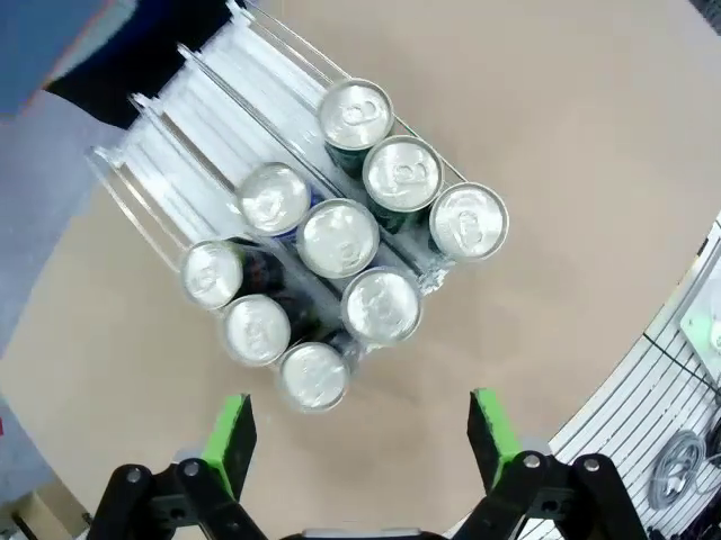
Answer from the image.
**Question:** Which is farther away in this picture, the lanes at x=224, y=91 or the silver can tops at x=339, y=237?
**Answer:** the lanes

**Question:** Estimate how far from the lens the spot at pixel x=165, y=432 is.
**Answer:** 42.3 centimetres

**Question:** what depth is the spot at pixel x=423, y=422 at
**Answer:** 40.2 centimetres

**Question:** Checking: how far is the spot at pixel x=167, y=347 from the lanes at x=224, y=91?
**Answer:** 29.4 centimetres

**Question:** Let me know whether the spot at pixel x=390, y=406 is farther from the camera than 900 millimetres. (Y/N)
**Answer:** N

